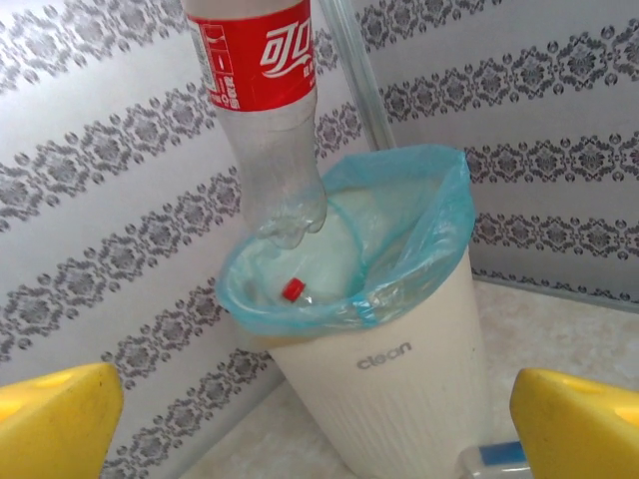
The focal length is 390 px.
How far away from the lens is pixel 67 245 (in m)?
0.499

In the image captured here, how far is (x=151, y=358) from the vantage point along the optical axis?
1.893 ft

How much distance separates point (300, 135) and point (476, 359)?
31.6cm

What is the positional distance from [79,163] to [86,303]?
184mm

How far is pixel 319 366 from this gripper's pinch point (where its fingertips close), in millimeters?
271

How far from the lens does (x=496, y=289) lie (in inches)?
27.30

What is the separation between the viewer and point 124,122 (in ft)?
1.721

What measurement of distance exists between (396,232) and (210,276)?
302 mm

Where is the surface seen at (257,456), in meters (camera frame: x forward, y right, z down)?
(0.585, -0.083, 0.321)

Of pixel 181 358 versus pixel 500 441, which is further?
pixel 181 358

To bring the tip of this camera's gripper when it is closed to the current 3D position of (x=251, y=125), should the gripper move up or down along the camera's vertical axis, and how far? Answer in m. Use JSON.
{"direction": "up", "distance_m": 0.099}

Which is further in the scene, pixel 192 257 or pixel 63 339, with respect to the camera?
pixel 192 257

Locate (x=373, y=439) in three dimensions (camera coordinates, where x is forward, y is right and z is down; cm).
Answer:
(40.6, 6.3, 20.4)

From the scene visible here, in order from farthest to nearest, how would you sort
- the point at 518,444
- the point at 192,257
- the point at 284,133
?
the point at 192,257 > the point at 518,444 > the point at 284,133

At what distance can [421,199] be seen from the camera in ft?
1.519

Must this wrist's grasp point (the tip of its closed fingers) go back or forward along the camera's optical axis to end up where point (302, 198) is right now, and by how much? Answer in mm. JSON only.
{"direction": "forward", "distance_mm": 177}

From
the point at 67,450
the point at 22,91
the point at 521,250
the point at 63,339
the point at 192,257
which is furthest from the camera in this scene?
the point at 521,250

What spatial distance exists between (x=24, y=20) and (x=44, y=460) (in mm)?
562

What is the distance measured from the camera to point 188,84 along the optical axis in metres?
0.570

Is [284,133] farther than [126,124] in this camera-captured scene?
No

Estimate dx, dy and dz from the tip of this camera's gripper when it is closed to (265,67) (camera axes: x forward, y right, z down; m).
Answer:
(0.098, -0.024, -0.120)

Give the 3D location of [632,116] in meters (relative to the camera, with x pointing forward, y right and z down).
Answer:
(0.484, 0.398, -0.158)

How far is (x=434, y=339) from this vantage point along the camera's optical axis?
350mm

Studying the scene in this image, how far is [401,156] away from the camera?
1.385 ft

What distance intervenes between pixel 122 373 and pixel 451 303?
463 millimetres

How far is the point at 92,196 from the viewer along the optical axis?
1.677 feet

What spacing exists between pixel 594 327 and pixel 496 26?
443 millimetres
